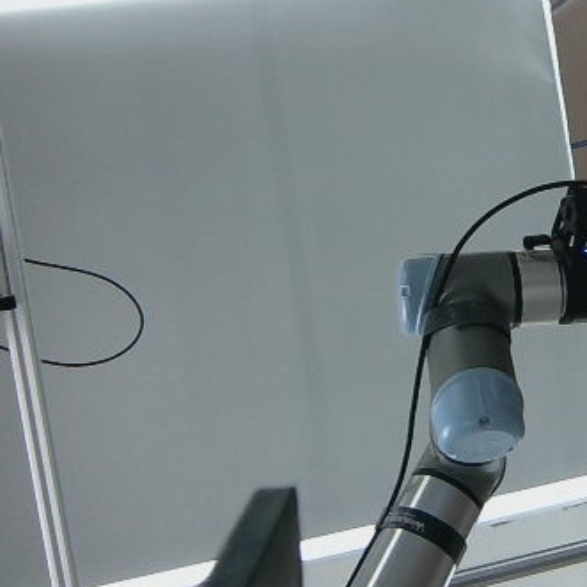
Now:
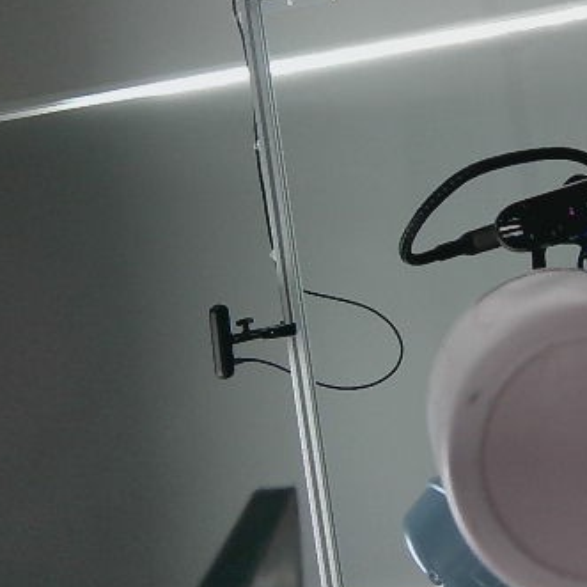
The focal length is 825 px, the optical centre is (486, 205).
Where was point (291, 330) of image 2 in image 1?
[10, 303]
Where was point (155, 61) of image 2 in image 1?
out of view
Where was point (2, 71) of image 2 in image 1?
out of view
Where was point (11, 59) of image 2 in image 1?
out of view
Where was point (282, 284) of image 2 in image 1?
out of view
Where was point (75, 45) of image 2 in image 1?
out of view
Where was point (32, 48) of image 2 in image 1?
out of view
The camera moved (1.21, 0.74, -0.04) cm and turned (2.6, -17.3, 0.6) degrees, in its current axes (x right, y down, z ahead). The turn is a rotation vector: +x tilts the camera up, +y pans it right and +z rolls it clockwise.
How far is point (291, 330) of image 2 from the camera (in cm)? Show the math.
Same point in image 1: (10, 303)
Lens distortion: small
Corrected for the turn = (10, 303) rotated by (-2.6, 17.3, -0.6) degrees = (300, 331)
Disparity in x = 300 - 291 = 9 px, too small to triangulate
Estimated depth: about 142.0 cm
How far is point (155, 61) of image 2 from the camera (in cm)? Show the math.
Same point in image 1: out of view, so can't triangulate
Estimated depth: about 260.1 cm
